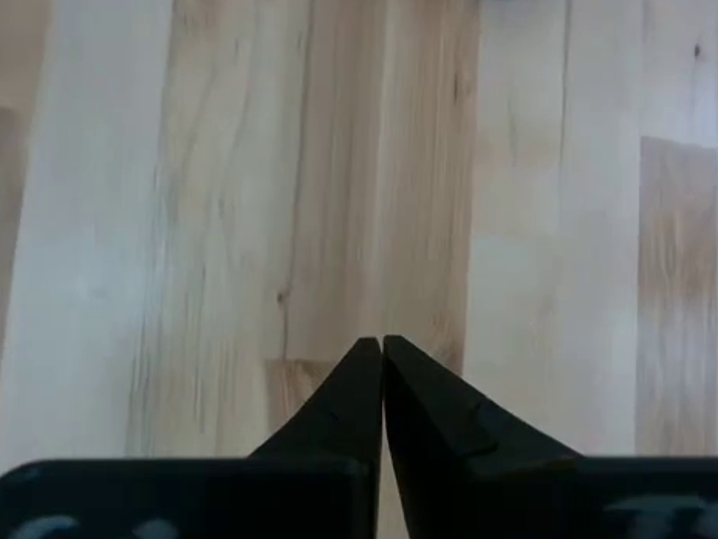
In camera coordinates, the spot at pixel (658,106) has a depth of 252mm.
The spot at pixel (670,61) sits 256mm from the camera.
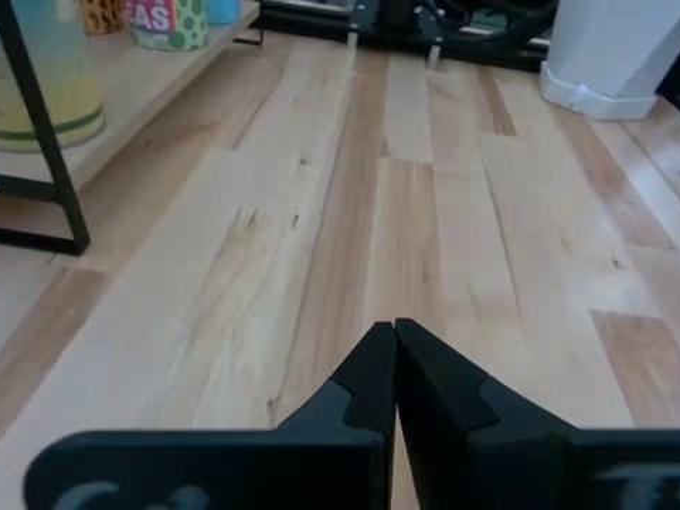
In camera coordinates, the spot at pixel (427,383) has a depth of 74mm.
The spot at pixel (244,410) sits 194mm from the camera.
